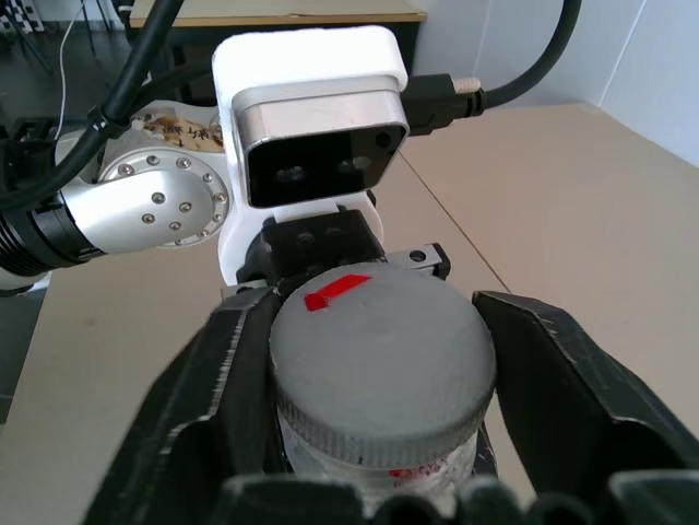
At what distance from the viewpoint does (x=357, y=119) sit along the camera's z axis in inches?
4.14

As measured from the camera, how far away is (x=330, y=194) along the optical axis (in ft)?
0.460

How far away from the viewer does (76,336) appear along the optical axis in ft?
1.173

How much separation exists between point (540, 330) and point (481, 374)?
0.015 metres

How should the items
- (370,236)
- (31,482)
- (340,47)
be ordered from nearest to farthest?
(340,47)
(370,236)
(31,482)

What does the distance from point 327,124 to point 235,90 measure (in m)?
0.023

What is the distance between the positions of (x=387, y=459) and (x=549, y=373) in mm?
32

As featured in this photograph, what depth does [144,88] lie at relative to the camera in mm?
129

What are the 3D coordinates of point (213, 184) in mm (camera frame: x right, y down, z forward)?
(-57, -34, 189)

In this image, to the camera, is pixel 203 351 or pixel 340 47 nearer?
pixel 203 351

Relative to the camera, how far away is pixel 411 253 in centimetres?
15.2

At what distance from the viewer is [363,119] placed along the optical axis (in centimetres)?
10.5

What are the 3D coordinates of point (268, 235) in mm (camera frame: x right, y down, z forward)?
(-25, -9, 147)

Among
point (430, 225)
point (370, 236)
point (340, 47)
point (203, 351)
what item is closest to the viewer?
point (203, 351)

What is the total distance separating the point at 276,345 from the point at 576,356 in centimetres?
5.5

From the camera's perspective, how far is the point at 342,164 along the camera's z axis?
0.122 m

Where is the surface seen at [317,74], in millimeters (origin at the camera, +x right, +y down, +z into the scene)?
(-6, -45, 102)

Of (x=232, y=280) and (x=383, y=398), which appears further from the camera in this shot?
(x=232, y=280)

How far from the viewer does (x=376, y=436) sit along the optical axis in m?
0.075

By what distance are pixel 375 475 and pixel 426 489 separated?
0.012 metres

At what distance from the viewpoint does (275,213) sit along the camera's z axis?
0.495 ft

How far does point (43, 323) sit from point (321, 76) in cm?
37.6

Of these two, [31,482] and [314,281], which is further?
[31,482]
